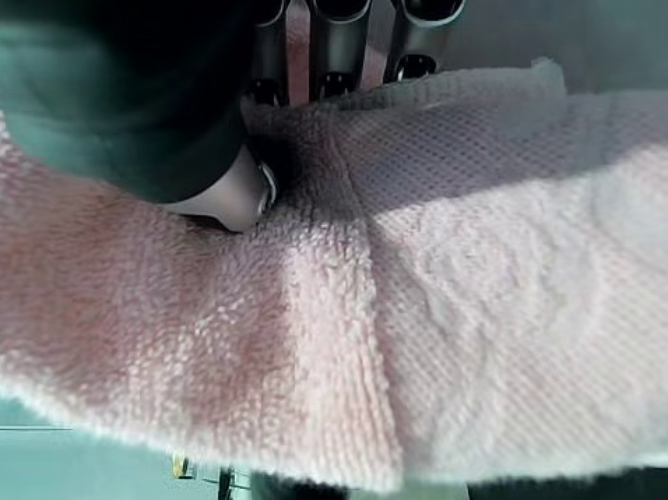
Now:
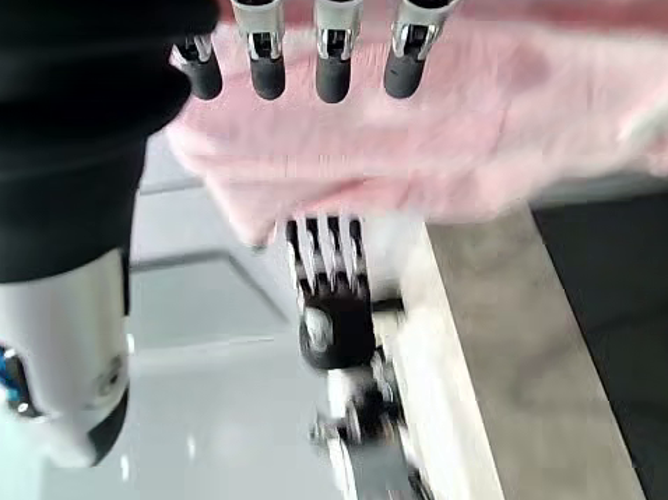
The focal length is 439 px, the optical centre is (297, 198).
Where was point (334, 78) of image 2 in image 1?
moved
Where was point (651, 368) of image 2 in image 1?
out of view
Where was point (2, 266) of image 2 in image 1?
on the gripper
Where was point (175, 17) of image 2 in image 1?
on the gripper
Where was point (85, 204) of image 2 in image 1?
on the gripper
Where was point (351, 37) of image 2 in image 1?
moved
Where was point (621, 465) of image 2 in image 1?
out of view
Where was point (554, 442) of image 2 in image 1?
out of view
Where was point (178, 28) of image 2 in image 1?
on the gripper
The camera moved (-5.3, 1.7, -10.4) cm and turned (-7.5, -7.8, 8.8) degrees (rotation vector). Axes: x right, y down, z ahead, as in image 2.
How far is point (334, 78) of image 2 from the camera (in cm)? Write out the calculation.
Same point in image 1: it moved, so can't triangulate
Depth: about 17.8 cm
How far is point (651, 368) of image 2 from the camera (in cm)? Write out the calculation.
Same point in image 1: out of view, so can't triangulate
Depth: about 50.8 cm
